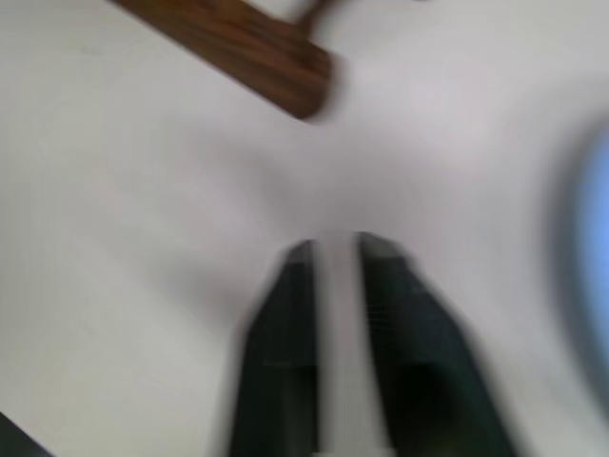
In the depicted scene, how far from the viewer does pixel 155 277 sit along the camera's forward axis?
0.13 m

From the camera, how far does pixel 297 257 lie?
0.280 ft

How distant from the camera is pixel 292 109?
15.8 centimetres

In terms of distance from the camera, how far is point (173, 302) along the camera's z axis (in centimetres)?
12.2

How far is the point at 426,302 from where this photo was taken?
69mm

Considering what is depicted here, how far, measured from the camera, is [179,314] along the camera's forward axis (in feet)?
0.39
